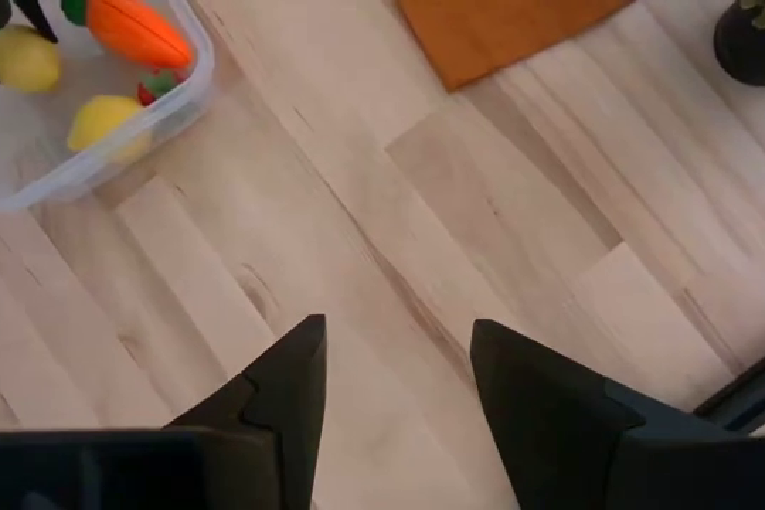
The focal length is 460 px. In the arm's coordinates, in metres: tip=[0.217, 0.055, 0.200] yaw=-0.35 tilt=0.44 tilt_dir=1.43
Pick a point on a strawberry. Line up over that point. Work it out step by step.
Strawberry: at (152, 78)
Where the gripper would land: (395, 307)
Error right in the picture ~ -0.158 m
Error up in the picture ~ 0.149 m
Picture right, in the arm's axes = (cos(yaw), sin(yaw)) = (cos(-0.35), sin(-0.35)) = (0.939, -0.343)
Picture up, in the arm's axes = (-sin(yaw), cos(yaw)) = (0.343, 0.939)
Move = error right * picture right + error up * picture up = -0.158 * (0.939, -0.343) + 0.149 * (0.343, 0.939) = (-0.097, 0.194) m
Goal = tip + move = (0.217, 0.055) + (-0.097, 0.194) = (0.120, 0.249) m
Length of the move = sqrt((-0.097)**2 + 0.194**2) = 0.217 m
Lined up before the move (within 0.02 m)? 0.217 >= 0.02, so no
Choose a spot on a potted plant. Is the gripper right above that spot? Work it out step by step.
Potted plant: at (741, 34)
Where the gripper would land: (395, 307)
Error right in the picture ~ 0.226 m
Error up in the picture ~ 0.178 m
Picture right, in the arm's axes = (cos(yaw), sin(yaw)) = (cos(-0.35), sin(-0.35)) = (0.939, -0.343)
Picture up, in the arm's axes = (-sin(yaw), cos(yaw)) = (0.343, 0.939)
Move = error right * picture right + error up * picture up = 0.226 * (0.939, -0.343) + 0.178 * (0.343, 0.939) = (0.273, 0.090) m
Goal = tip + move = (0.217, 0.055) + (0.273, 0.090) = (0.490, 0.145) m
Length of the move = sqrt(0.273**2 + 0.090**2) = 0.287 m
Lined up (within 0.02 m)? 0.287 >= 0.02, so no
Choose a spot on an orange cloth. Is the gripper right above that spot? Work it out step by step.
Orange cloth: at (480, 34)
Where the gripper would land: (395, 307)
Error right in the picture ~ 0.061 m
Error up in the picture ~ 0.192 m
Picture right, in the arm's axes = (cos(yaw), sin(yaw)) = (cos(-0.35), sin(-0.35)) = (0.939, -0.343)
Picture up, in the arm's axes = (-sin(yaw), cos(yaw)) = (0.343, 0.939)
Move = error right * picture right + error up * picture up = 0.061 * (0.939, -0.343) + 0.192 * (0.343, 0.939) = (0.123, 0.159) m
Goal = tip + move = (0.217, 0.055) + (0.123, 0.159) = (0.340, 0.214) m
Length of the move = sqrt(0.123**2 + 0.159**2) = 0.201 m
Lined up (within 0.02 m)? 0.201 >= 0.02, so no
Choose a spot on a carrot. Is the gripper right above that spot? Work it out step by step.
Carrot: at (128, 26)
Where the gripper would land: (395, 307)
Error right in the picture ~ -0.175 m
Error up in the picture ~ 0.184 m
Picture right, in the arm's axes = (cos(yaw), sin(yaw)) = (cos(-0.35), sin(-0.35)) = (0.939, -0.343)
Picture up, in the arm's axes = (-sin(yaw), cos(yaw)) = (0.343, 0.939)
Move = error right * picture right + error up * picture up = -0.175 * (0.939, -0.343) + 0.184 * (0.343, 0.939) = (-0.101, 0.233) m
Goal = tip + move = (0.217, 0.055) + (-0.101, 0.233) = (0.116, 0.288) m
Length of the move = sqrt((-0.101)**2 + 0.233**2) = 0.254 m
Lined up (within 0.02 m)? 0.254 >= 0.02, so no
